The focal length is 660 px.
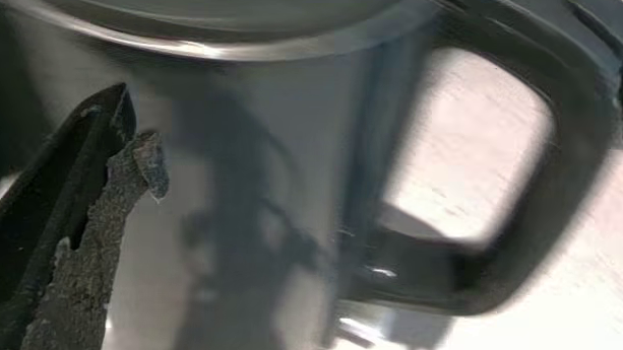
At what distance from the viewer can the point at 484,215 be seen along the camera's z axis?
0.389 m

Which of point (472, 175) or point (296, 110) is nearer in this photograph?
point (296, 110)

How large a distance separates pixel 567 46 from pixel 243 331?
0.144 metres

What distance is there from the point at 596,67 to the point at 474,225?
235 mm

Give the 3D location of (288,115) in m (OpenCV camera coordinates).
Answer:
(-0.005, -0.014, 0.150)

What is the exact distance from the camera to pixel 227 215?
0.580ft

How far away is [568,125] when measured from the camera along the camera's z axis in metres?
0.172

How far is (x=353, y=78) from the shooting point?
0.148 metres

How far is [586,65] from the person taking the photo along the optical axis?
0.519 ft

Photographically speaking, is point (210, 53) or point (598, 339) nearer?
point (210, 53)

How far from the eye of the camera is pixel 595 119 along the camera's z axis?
168mm

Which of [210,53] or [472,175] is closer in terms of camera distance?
[210,53]

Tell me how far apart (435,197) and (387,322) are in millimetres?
87

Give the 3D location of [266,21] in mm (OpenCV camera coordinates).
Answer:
(-9, -31, 131)

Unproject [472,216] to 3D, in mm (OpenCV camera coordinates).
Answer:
(96, 24, 387)

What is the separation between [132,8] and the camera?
0.125 meters

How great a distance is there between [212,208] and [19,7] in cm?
6.9

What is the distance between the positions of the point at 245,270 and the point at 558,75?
105mm

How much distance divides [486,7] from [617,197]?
30.9 centimetres

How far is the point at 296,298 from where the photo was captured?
229 mm

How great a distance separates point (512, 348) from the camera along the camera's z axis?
0.344m
